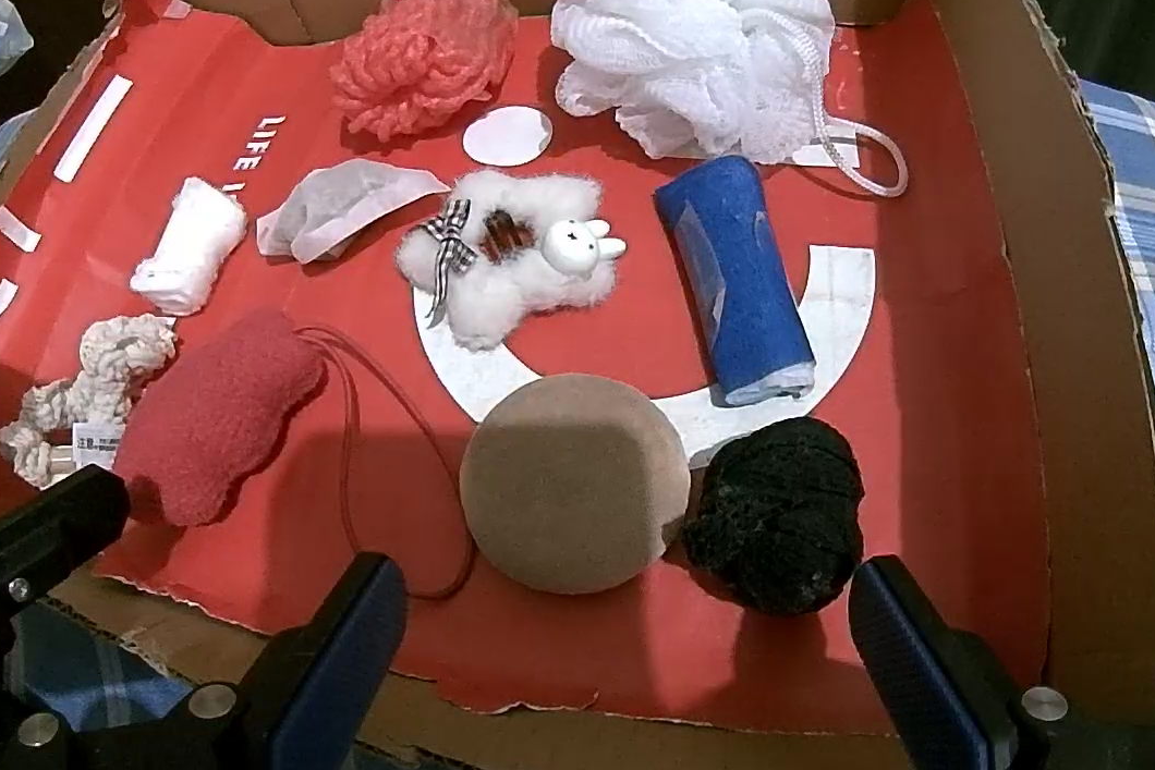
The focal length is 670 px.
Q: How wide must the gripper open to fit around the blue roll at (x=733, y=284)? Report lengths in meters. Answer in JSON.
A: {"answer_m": 0.026}
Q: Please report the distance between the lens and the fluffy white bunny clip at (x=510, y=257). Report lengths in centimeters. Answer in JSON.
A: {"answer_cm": 18.0}
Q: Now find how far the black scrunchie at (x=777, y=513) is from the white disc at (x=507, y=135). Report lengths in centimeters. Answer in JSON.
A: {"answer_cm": 16.5}
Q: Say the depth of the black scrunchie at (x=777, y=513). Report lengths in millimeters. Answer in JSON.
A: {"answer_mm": 127}
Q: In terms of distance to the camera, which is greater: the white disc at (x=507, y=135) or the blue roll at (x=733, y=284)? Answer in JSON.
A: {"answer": "white disc"}
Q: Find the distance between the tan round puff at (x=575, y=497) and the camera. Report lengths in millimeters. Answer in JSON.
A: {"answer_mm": 152}
